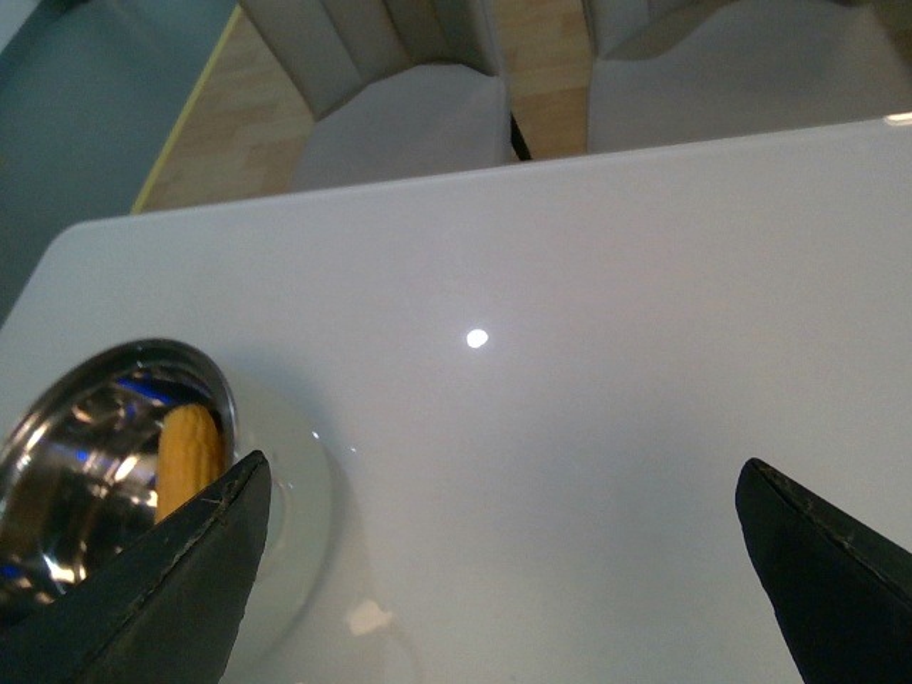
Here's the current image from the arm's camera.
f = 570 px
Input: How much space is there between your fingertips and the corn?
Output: The straight-line distance between the gripper tips and the corn is 37.3 cm.
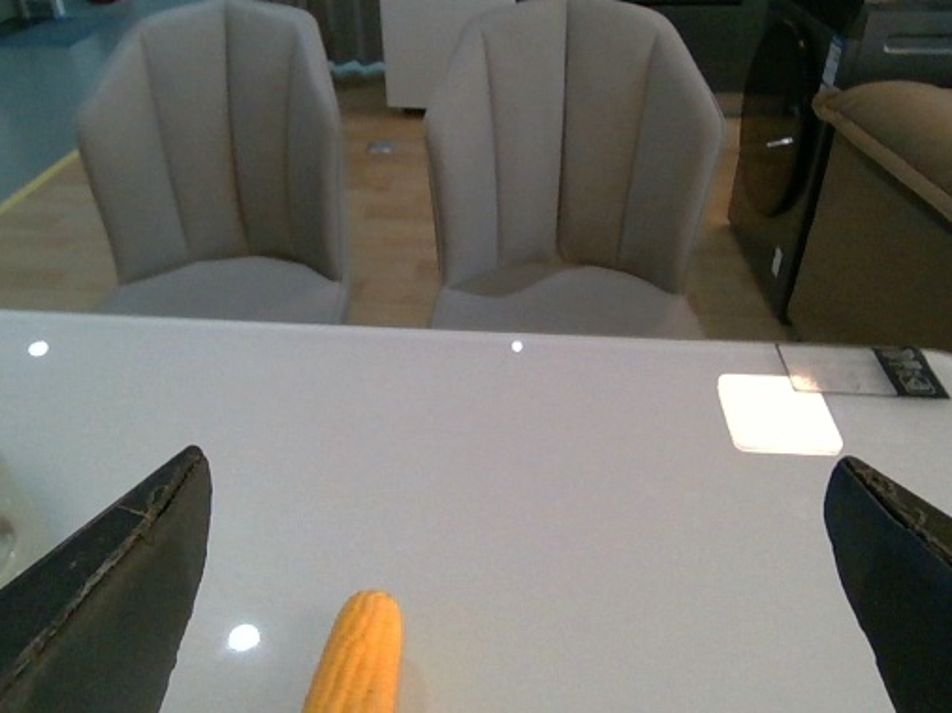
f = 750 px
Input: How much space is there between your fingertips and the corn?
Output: The straight-line distance between the gripper tips and the corn is 33.3 cm.
